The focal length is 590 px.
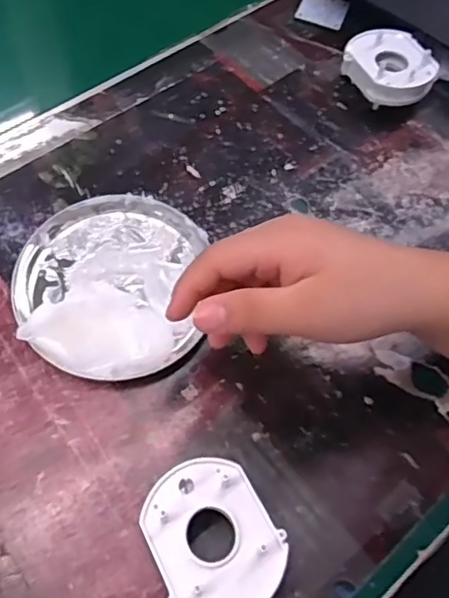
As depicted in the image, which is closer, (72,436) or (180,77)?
(72,436)

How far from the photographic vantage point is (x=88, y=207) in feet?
1.328

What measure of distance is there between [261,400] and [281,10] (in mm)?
372

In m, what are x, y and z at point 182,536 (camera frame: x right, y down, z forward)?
(-0.021, 0.112, 0.301)

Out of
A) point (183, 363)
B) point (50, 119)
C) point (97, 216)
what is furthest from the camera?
point (50, 119)

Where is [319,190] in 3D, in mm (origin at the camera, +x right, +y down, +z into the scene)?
(69, -81, 434)

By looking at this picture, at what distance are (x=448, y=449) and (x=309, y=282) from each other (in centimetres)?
15.3

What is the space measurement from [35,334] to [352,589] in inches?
8.48

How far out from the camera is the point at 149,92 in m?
0.469

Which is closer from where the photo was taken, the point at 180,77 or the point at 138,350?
the point at 138,350

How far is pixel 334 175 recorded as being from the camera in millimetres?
442

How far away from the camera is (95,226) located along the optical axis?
1.328 feet

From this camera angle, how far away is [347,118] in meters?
0.470

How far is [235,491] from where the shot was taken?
31.2 cm

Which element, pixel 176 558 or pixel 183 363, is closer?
pixel 176 558

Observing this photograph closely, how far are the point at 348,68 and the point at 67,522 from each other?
382mm

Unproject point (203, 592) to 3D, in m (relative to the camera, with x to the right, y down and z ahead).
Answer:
(-0.011, 0.133, 0.292)

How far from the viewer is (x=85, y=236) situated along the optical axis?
401mm

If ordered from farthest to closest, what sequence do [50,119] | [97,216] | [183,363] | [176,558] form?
[50,119]
[97,216]
[183,363]
[176,558]

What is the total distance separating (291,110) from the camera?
471mm

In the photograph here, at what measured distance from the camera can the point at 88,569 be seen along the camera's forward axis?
31.7cm

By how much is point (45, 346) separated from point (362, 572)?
20.8 centimetres

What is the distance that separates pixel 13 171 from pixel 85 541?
0.255 meters
